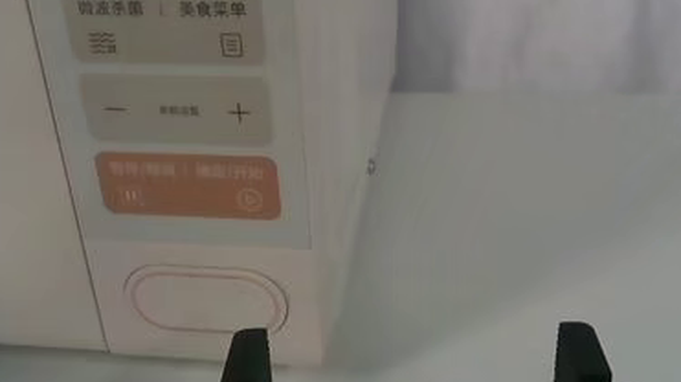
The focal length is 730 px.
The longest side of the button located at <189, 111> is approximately 0.056 metres.
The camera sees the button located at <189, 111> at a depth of 0.214 metres.
